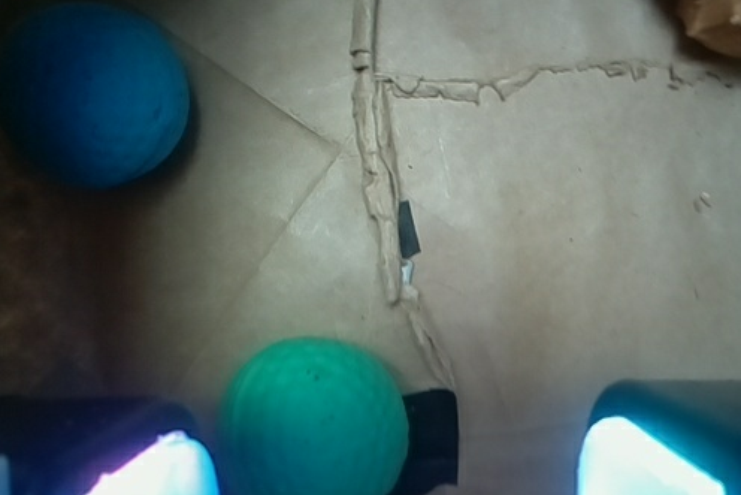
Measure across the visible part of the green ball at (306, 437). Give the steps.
Real size ≈ 4.0 cm
Endpoints: (219, 446), (408, 427)
Size in pixels = √((408 − 219)² + (446 − 427)²) = 190 px
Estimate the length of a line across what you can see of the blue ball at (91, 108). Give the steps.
Real size ≈ 4.0 cm
Endpoints: (91, 3), (91, 187)
Size in pixels = 187 − 3 = 184 px
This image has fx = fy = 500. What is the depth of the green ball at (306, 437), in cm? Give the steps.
Depth = focal length × real size ÷ size in pixels = 500 × 4.0 ÷ 190 = 10.5 cm
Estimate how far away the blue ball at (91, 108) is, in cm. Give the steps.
Depth = focal length × real size ÷ size in pixels = 500 × 4.0 ÷ 184 = 10.9 cm
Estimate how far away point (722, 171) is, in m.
0.13
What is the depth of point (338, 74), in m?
0.13
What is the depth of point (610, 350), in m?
0.13
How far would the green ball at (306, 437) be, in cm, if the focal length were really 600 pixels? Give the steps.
Depth = focal length × real size ÷ size in pixels = 600 × 4.0 ÷ 190 = 12.6 cm
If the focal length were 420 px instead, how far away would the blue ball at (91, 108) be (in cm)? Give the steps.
Depth = focal length × real size ÷ size in pixels = 420 × 4.0 ÷ 184 = 9.1 cm
